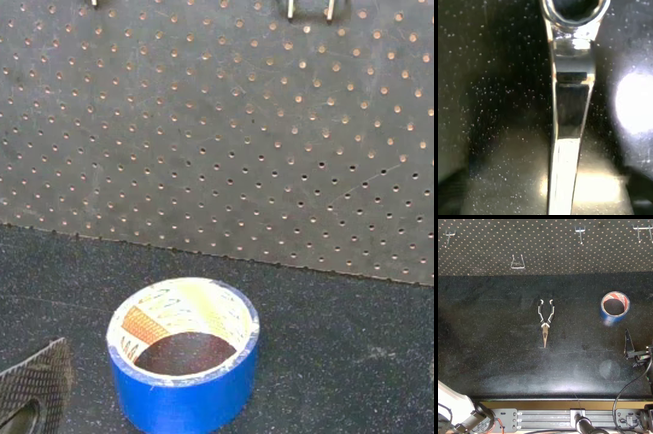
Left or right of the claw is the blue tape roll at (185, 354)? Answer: Left.
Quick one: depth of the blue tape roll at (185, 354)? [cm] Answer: Approximately 27.9 cm.
